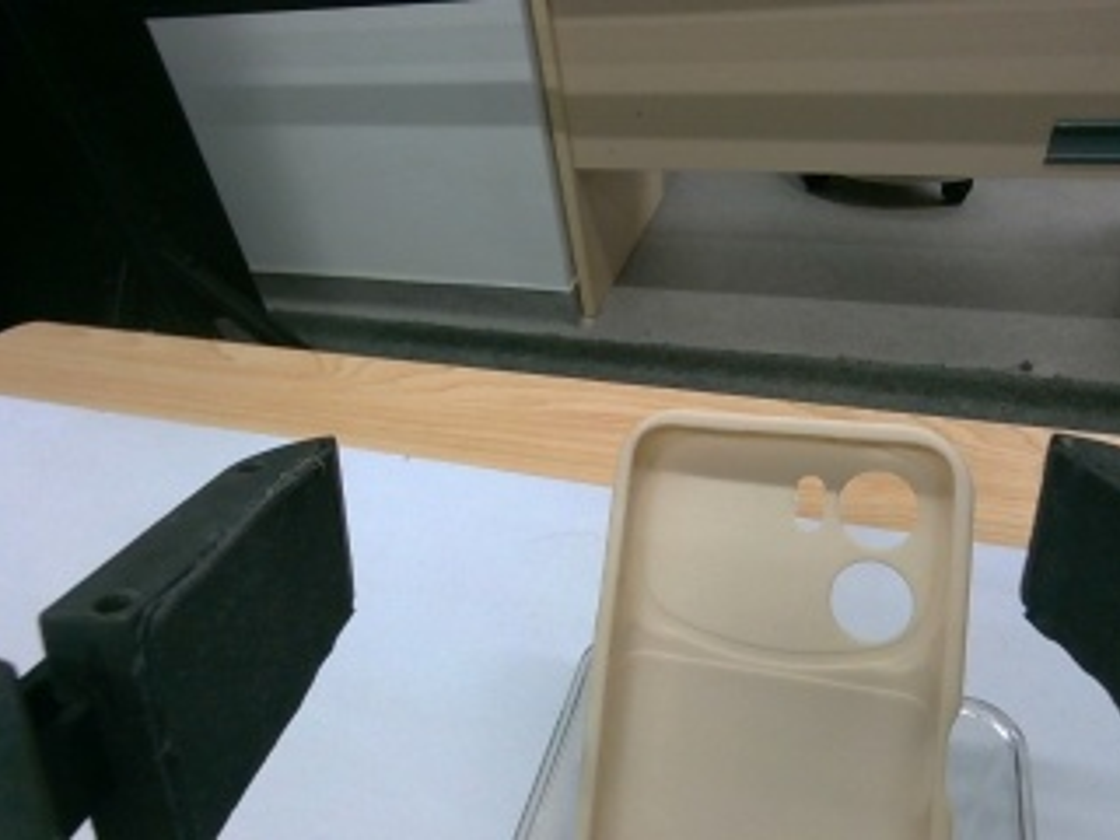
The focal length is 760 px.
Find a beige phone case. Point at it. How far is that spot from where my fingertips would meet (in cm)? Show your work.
Where the fingertips would meet: pixel (681, 462), depth ≈ 11.2 cm
Beige phone case: pixel (782, 614), depth ≈ 17.8 cm
Forward = object depth − fingertip depth = 17.8 − 11.2 = 6.6 cm
Right of the fingertips ≈ 2.9 cm
Down from the fingertips ≈ 3.9 cm
Distance = √(forward² + right² + down²) = √(6.6² + 2.9² + 3.9²) = 8.2 cm
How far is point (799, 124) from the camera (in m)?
1.22
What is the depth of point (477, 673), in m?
0.27
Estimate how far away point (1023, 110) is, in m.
1.11
